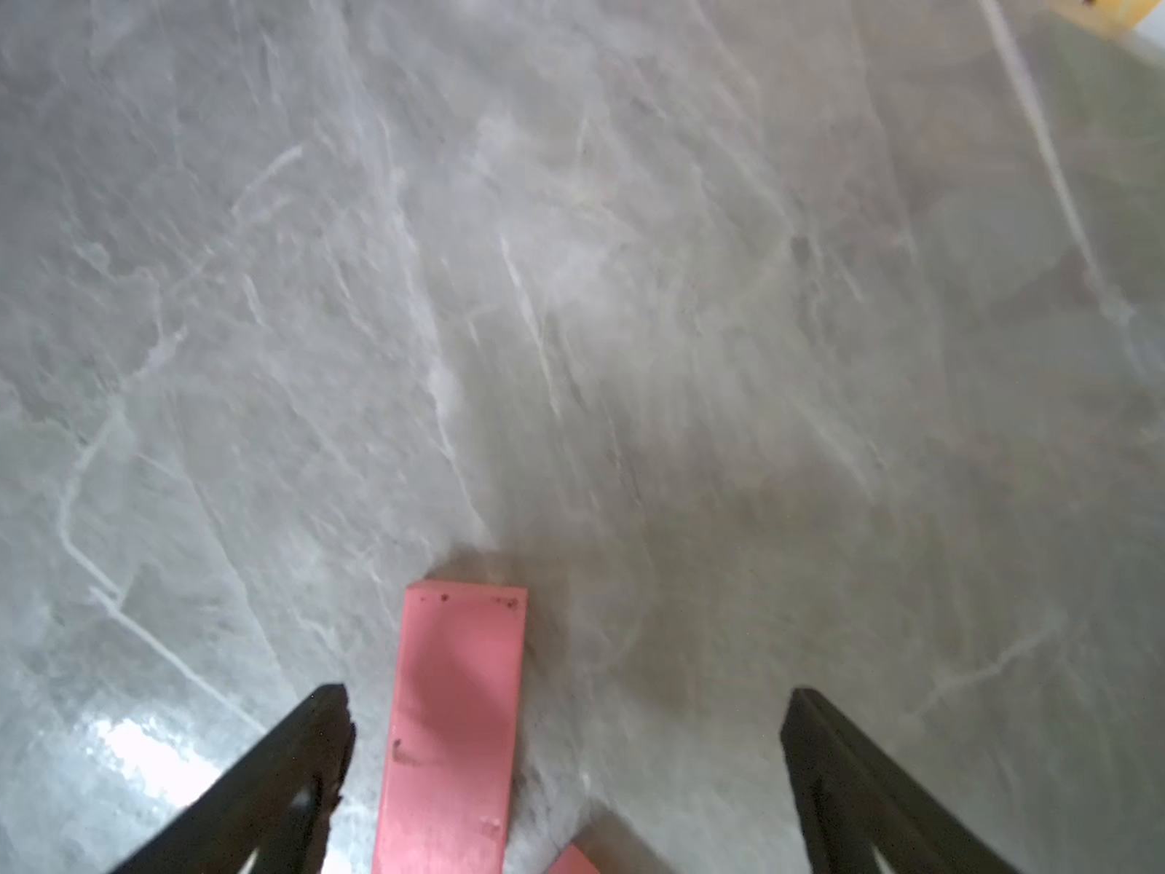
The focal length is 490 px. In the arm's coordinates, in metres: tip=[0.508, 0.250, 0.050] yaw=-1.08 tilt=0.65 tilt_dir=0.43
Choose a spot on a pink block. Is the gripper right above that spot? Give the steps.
Pink block: at (456, 727)
Where the gripper would land: (564, 670)
Gap right in the image ~ -0.024 m
Gap up in the image ~ -0.007 m
Image right, in the arm's axes = (cos(yaw), sin(yaw)) = (cos(-1.08), sin(-1.08)) = (0.471, -0.882)
Image up, in the arm's axes = (-sin(yaw), cos(yaw)) = (0.882, 0.471)
Move = gap right * image right + gap up * image up = -0.024 * (0.471, -0.882) + (-0.007) * (0.882, 0.471) = (-0.017, 0.018) m
New position = tip + move = (0.508, 0.250) + (-0.017, 0.018) = (0.491, 0.268) m
Distance to move = sqrt((-0.017)**2 + 0.018**2) = 0.025 m
Lined up (within 0.02 m)? 0.025 >= 0.02, so no
